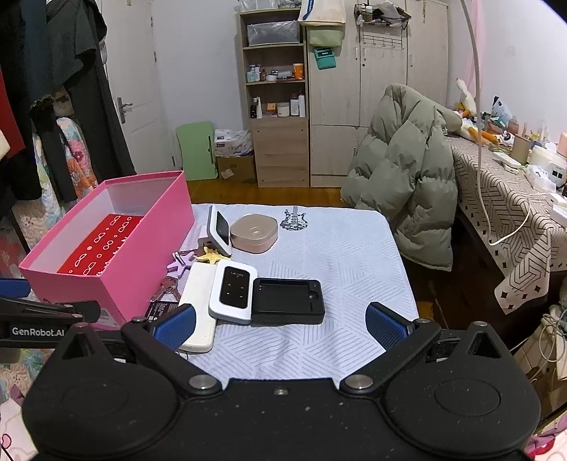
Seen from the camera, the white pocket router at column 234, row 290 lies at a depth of 334 mm.
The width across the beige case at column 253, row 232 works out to 79 mm.
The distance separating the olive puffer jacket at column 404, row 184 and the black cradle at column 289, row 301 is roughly 714 mm.
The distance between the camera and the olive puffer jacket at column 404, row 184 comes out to 827 mm.
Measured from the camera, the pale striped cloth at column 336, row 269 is 391 mm away.
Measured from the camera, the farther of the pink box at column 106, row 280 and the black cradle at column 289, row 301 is the black cradle.
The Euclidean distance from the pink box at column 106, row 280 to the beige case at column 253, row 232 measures 242 mm.
